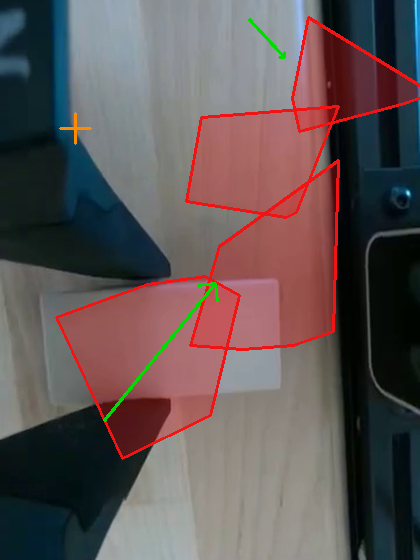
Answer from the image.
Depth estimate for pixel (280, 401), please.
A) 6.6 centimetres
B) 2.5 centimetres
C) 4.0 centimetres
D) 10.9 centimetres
D
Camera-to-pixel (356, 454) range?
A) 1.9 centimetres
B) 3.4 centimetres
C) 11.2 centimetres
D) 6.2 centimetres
C
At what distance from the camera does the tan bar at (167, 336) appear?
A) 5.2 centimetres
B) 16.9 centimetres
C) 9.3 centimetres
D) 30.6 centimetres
C
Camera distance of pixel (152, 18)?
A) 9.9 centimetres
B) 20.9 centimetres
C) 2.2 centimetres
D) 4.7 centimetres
A
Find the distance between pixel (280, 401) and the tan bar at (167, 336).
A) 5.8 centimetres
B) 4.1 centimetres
B
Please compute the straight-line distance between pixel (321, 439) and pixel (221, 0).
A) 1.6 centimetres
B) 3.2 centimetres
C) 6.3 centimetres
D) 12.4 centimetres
D
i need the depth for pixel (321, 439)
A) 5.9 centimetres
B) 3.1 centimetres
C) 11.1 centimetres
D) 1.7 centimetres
C
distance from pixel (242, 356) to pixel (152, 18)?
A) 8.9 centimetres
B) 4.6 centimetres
A
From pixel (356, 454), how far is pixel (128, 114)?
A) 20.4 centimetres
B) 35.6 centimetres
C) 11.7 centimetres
C
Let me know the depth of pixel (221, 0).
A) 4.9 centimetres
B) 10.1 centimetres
B
